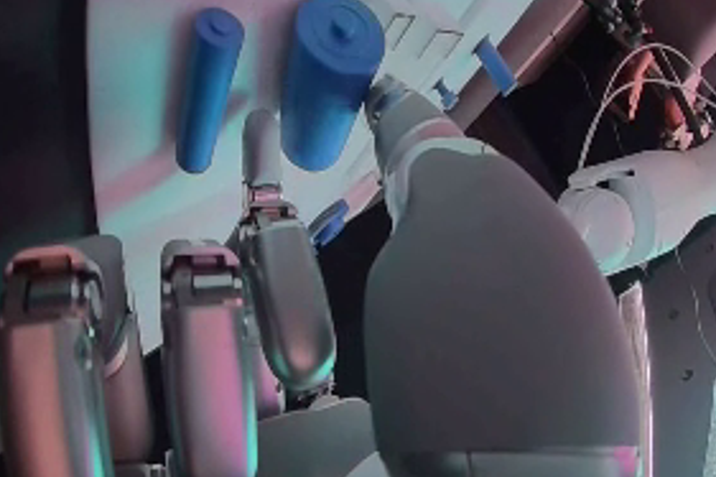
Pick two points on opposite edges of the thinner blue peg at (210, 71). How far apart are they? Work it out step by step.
Actual size ≈ 4.6 cm
Edges: (194, 173), (221, 9)
Size in pixels = √((221 - 194)² + (173 - 9)²) = 166 px
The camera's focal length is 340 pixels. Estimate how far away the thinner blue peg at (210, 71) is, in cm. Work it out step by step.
Distance = focal length × actual size / size in pixels = 340 × 4.6 / 166 = 9.4 cm
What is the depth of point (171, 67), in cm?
9.8
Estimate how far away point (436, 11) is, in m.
0.17
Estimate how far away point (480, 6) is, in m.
0.21
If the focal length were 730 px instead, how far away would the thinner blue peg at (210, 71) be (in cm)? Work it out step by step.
Distance = focal length × actual size / size in pixels = 730 × 4.6 / 166 = 20.2 cm
